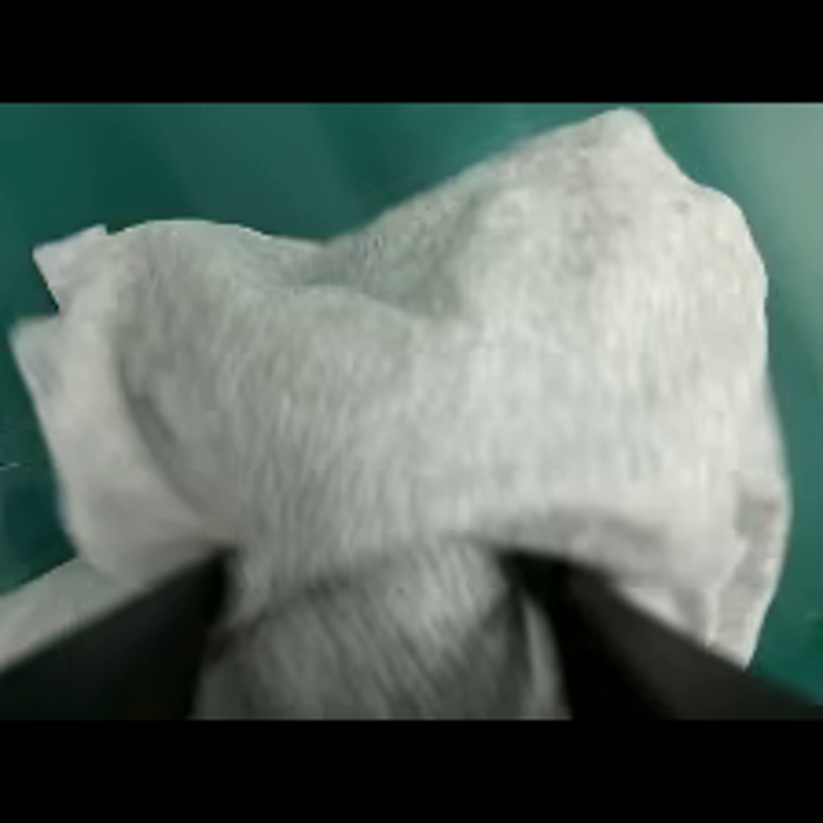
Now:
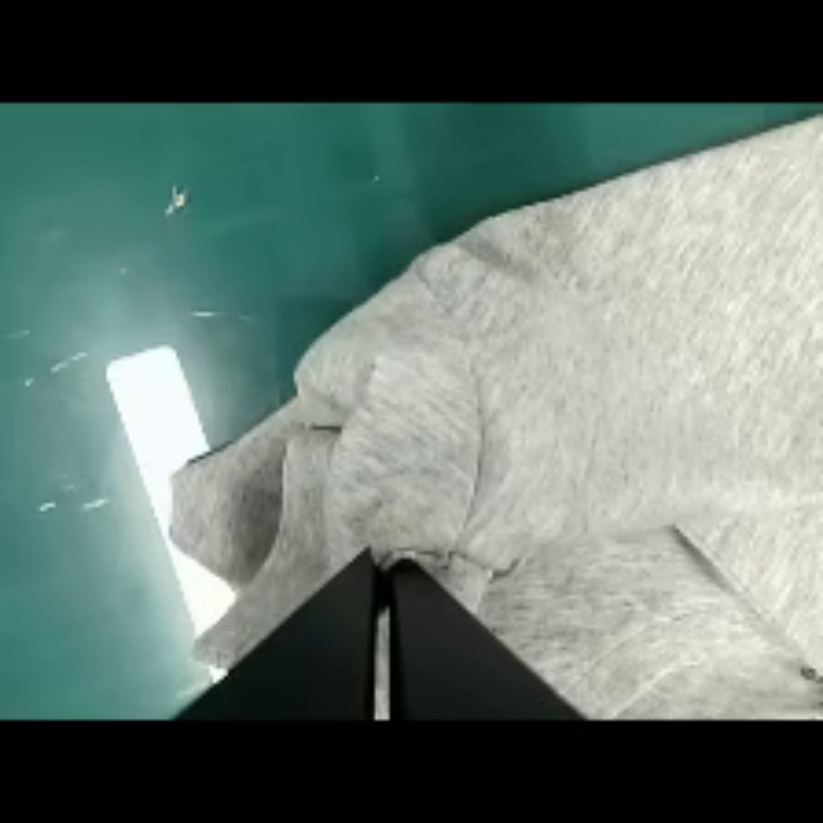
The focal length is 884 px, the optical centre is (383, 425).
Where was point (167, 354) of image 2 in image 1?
out of view
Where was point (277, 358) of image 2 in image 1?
out of view
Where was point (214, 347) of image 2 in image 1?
out of view
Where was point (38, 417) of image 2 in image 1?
out of view
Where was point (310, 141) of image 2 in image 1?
out of view
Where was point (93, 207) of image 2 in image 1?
out of view
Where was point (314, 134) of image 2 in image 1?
out of view
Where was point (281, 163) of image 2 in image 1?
out of view
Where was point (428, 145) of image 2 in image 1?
out of view
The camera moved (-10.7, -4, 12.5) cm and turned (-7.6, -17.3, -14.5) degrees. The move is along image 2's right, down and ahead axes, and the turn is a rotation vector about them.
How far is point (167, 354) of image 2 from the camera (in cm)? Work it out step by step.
Match in image 1: out of view, so can't triangulate
Estimated depth ≈ 24.6 cm
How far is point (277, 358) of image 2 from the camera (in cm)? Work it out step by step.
Match in image 1: out of view, so can't triangulate
Estimated depth ≈ 24.8 cm
